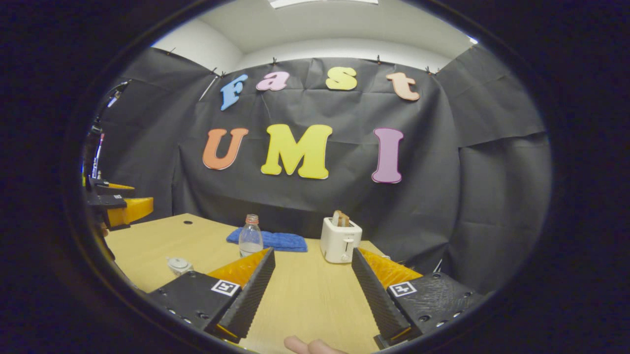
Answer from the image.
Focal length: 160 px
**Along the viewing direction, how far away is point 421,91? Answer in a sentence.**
It's about 68.8 cm away.

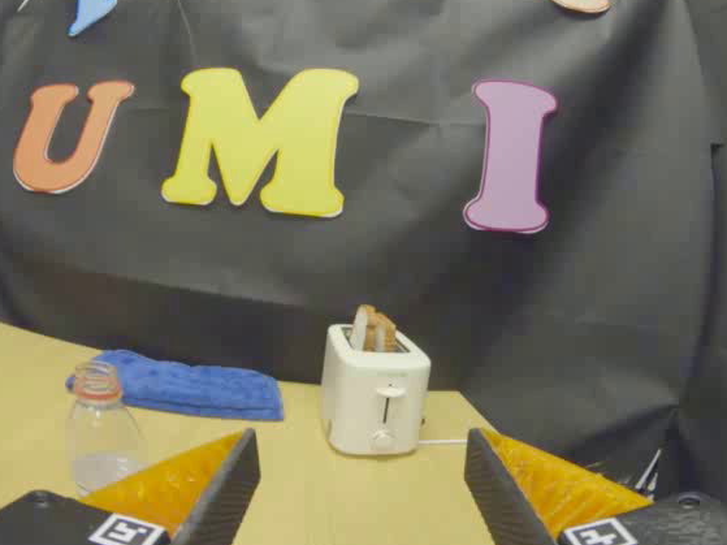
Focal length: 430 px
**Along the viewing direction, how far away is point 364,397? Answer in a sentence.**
It's about 52.2 cm away.

